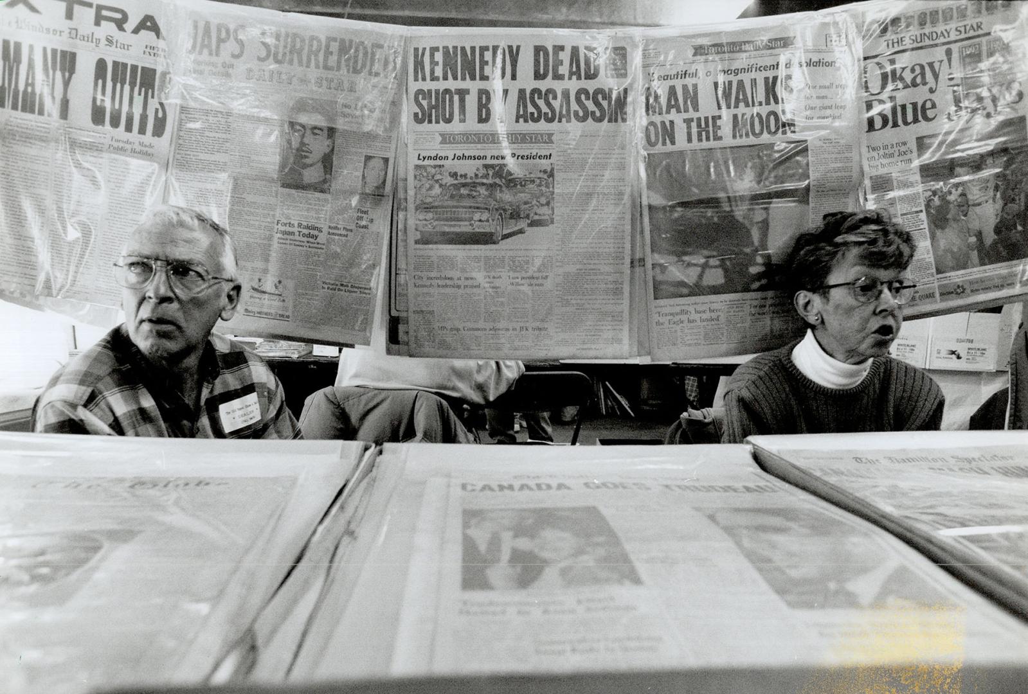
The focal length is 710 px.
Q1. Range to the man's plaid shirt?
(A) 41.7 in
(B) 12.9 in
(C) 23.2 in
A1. (A)

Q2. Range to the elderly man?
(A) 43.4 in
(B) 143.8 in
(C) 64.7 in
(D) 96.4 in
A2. (A)

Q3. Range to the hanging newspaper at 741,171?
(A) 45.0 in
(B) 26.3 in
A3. (A)

